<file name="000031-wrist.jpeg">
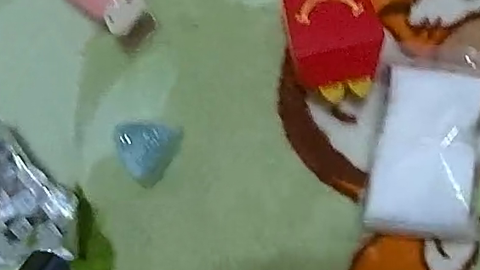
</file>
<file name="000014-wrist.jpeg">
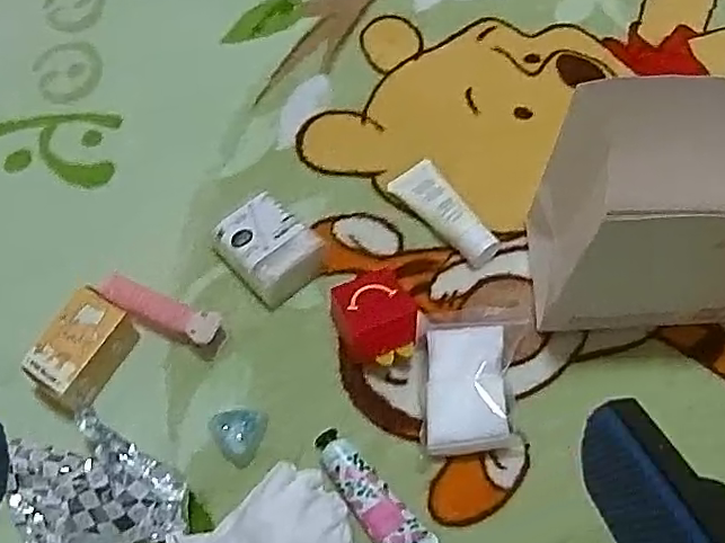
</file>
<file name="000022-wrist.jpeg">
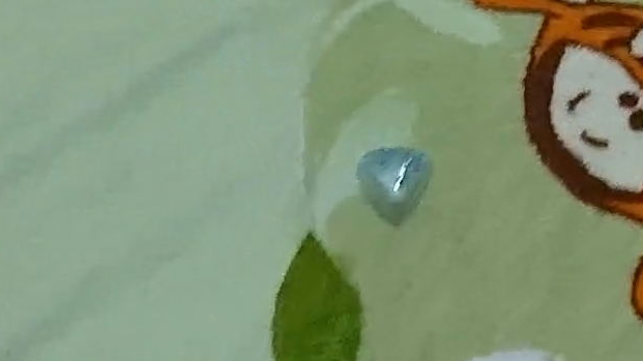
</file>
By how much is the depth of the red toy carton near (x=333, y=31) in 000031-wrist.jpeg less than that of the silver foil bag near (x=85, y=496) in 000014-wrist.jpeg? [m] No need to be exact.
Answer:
0.13
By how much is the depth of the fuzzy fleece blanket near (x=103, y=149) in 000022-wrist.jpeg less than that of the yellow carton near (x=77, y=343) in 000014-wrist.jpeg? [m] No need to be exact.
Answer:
0.09
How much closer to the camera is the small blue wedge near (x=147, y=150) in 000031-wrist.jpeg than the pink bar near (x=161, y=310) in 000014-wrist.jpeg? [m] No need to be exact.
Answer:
0.22
